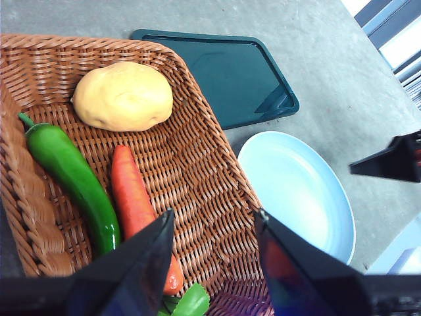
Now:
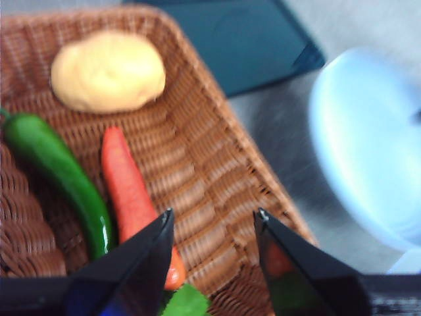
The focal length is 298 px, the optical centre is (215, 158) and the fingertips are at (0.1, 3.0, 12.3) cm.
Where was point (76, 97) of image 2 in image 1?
[97, 114]
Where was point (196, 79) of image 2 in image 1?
[200, 109]
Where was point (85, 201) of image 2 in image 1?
[99, 210]
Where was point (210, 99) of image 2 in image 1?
[211, 127]
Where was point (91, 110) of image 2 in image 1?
[107, 128]
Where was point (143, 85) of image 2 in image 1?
[155, 111]
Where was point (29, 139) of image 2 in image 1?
[53, 148]
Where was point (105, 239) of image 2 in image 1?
[114, 246]
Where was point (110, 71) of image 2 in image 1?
[129, 95]
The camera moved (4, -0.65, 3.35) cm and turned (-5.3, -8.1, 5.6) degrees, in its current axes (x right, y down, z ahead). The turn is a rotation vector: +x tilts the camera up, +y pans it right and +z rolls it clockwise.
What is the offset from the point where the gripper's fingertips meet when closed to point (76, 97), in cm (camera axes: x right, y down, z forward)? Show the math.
Same point in image 1: (97, 114)
Lens distortion: small
With the camera's turn undone = (97, 114) rotated by (5.3, 8.1, -5.6) degrees = (137, 97)
Shift in x = 137 − 76 = 61 px
Pixels from centre = 137 − 215 = -78 px
Depth = (focal length × move right − pixels from centre × move ahead) / shift = (298 × 4 − (-78) × 3.35) / 61 = (1192 − (-261.3)) / 61 = 1453.3 / 61 = 23.8 cm
Right of the camera = (x − centre x) × depth / focal length = (76 − 215) × 23.8 / 298 = -11.1 cm
Down from the camera = (y − centre y) × depth / focal length = (97 − 158) × 23.8 / 298 = -4.9 cm
Offset = (right, down, depth) − fingertips = (-11.1, -4.9, 23.8) − (0.1, 3.0, 12.3) = (-11.2, -7.9, 11.5) cm
Between the fingers? no
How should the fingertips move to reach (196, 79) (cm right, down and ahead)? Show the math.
Same point in image 1: (200, 109)
Lens distortion: small
With the camera's turn undone = (200, 109) rotated by (5.3, 8.1, -5.6) degrees = (236, 80)
Shift in x = 236 − 196 = 40 px
Pixels from centre = 236 − 215 = 21 px
Depth = (focal length × move right − pixels from centre × move ahead) / shift = (298 × 4 − 21 × 3.35) / 40 = (1192 − 70.35) / 40 = 1121.65 / 40 = 28.0 cm
Right of the camera = (x − centre x) × depth / focal length = (196 − 215) × 28.0 / 298 = -1.8 cm
Down from the camera = (y − centre y) × depth / focal length = (79 − 158) × 28.0 / 298 = -7.4 cm
Offset = (right, down, depth) − fingertips = (-1.8, -7.4, 28.0) − (0.1, 3.0, 12.3) = (-1.9, -10.4, 15.7) cm
Between the fingers? no
